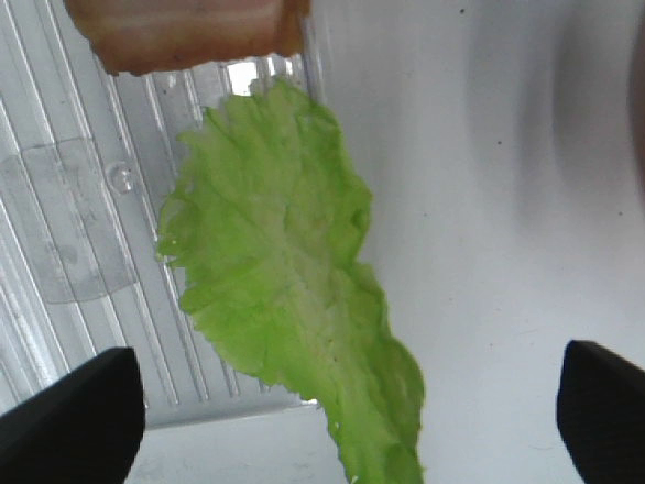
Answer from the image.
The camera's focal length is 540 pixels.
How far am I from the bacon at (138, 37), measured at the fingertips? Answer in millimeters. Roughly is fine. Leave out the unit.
103
